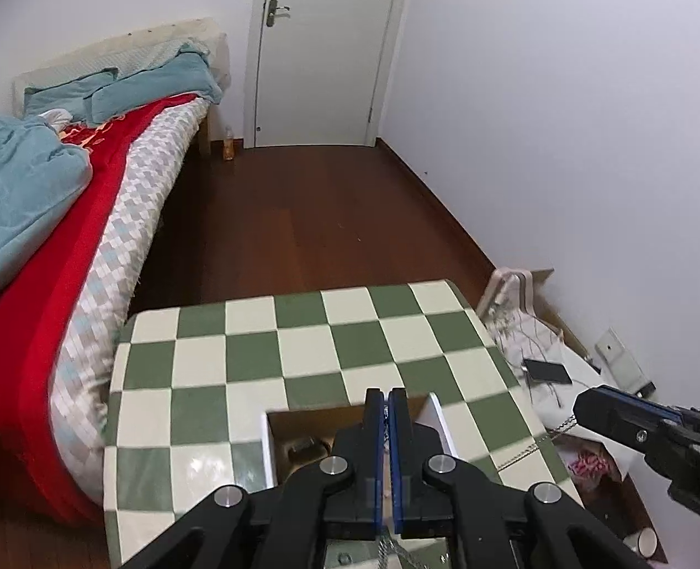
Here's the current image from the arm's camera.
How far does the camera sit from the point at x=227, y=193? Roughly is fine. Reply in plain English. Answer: About 1650 millimetres from the camera.
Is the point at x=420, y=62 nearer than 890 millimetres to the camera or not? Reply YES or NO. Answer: NO
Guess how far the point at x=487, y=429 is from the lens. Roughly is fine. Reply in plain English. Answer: Estimated at 384 millimetres.
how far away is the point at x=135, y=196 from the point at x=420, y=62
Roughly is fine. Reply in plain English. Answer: That's roughly 1680 millimetres.
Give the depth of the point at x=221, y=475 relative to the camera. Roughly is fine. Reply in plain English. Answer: Depth: 310 millimetres.
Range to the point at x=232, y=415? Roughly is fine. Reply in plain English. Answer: The depth is 367 millimetres.
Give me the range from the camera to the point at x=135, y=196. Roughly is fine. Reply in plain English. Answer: The depth is 699 millimetres.
